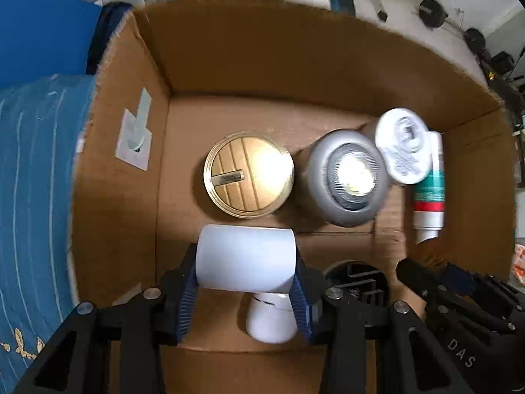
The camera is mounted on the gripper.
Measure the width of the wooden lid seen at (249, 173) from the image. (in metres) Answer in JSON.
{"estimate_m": 0.065}
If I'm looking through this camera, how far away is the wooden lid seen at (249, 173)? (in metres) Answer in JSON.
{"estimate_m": 0.163}
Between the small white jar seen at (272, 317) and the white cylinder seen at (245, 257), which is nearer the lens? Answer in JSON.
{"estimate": "white cylinder"}
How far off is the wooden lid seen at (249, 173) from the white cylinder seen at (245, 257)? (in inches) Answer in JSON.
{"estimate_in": 3.1}
